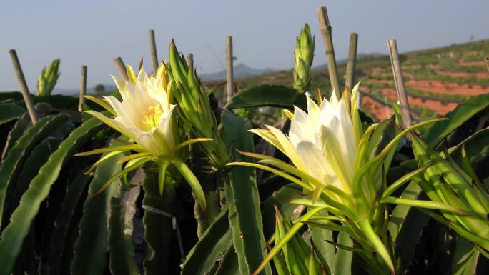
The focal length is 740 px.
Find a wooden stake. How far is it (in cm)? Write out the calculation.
Pixel: (329, 49)
Endpoints: (322, 6), (338, 97)
Span in pixels = √((338 − 322)² + (97 − 6)²) = 92 px
Physical span ≈ 40.0 cm
Distance from the camera = focal length × physical span ÷ span in pixels = 740 × 40.0 ÷ 92 = 321.7 cm
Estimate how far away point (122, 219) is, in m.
3.288
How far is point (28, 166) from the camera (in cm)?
370.7
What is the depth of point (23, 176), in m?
3.691
